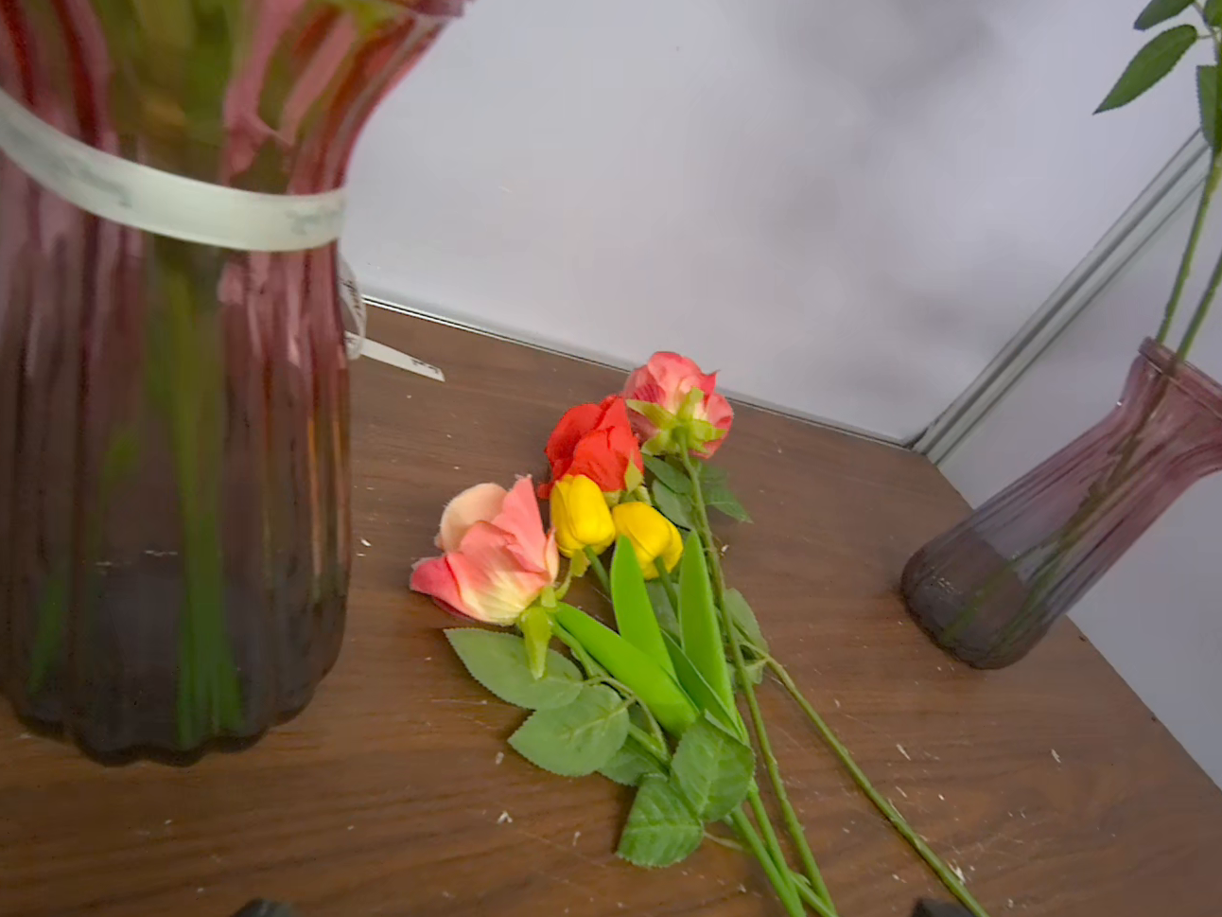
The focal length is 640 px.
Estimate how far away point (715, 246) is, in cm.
53.8
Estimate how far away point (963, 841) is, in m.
0.35
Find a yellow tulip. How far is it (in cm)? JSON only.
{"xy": [639, 521], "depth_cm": 32.5}
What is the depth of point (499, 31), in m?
0.39
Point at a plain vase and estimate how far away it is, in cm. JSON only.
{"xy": [1012, 565], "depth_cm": 44.7}
